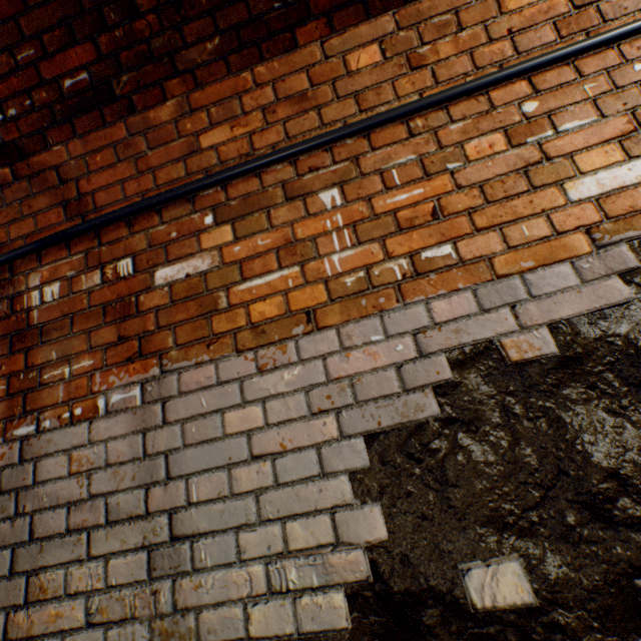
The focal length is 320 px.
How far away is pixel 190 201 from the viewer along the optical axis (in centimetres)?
139

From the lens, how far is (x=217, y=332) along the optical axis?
4.01ft

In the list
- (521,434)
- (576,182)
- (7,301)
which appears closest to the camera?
(521,434)

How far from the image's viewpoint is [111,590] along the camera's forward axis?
1032mm

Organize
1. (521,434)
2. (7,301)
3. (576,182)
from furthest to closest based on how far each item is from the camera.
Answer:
(7,301) > (576,182) > (521,434)

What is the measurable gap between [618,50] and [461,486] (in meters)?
1.64

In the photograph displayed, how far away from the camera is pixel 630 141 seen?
110 cm

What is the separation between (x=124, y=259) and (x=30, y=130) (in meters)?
0.84

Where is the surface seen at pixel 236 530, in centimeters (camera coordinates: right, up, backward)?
(-26, -66, -101)

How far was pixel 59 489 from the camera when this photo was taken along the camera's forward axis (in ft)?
3.85

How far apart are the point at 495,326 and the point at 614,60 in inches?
43.6

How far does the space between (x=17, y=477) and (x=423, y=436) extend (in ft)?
4.95

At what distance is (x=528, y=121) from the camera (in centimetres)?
118

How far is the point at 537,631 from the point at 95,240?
2.02m

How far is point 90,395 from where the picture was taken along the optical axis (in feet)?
4.13

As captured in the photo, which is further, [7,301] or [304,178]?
[7,301]

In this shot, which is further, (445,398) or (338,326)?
(338,326)

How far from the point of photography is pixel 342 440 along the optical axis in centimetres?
101

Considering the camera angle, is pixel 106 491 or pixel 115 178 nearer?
pixel 106 491

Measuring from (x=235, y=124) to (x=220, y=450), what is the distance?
1.33 metres

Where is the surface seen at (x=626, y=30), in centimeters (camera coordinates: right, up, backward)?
(109, 103, -114)

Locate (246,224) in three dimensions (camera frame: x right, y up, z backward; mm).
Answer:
(-302, 393, -1315)

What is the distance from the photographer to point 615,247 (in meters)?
1.00
